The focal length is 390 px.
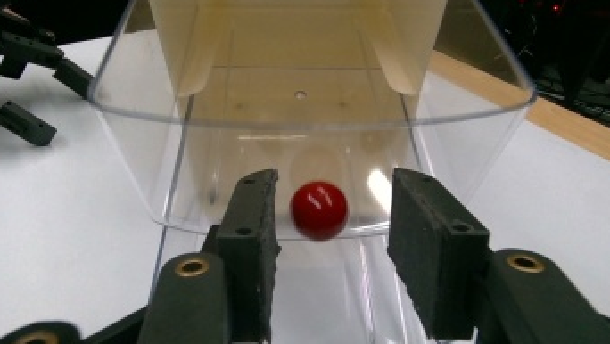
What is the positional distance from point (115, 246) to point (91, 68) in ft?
0.92

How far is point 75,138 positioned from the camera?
0.34m

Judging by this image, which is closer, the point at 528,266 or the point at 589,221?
the point at 528,266

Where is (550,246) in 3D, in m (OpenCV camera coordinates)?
(0.163, 0.050, 0.258)

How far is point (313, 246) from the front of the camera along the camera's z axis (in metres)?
0.25

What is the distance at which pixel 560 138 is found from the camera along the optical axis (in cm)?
35.7

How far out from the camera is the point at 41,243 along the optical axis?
24.7 centimetres

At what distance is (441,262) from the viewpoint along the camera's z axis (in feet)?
0.24

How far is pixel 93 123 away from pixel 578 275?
0.40 metres

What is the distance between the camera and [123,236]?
253mm

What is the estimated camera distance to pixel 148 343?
0.05 meters

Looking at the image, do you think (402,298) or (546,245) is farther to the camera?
(546,245)

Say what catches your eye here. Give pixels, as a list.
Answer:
- clear drawer (191, 164)

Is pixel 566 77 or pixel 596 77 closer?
pixel 566 77

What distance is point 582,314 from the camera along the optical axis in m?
0.06

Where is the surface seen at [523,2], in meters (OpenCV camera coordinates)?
(0.974, -0.757, 1.728)

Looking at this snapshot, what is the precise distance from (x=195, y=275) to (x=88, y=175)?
276 mm

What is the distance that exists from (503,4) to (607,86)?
2.524 ft
